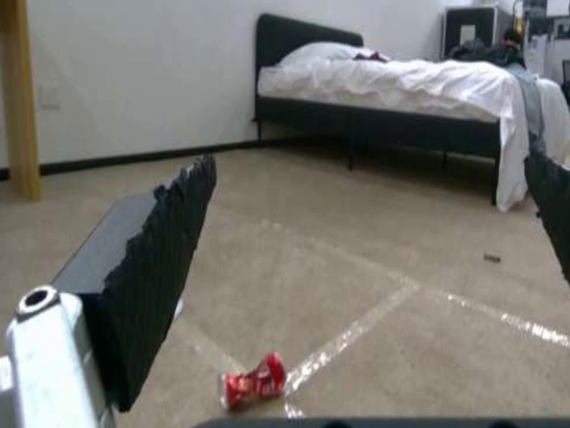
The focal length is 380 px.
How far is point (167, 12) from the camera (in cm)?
252.9
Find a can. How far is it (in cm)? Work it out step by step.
Position in the image: (254, 382)
Opposite edges: (222, 392), (286, 371)
Size in pixels = √((286 − 222)² + (392 − 371)²) = 67 px
Physical size ≈ 12.0 cm
Distance = focal length × physical size / size in pixels = 380 × 12.0 / 67 = 68.1 cm
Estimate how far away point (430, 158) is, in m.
3.154
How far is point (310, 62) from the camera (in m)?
2.866
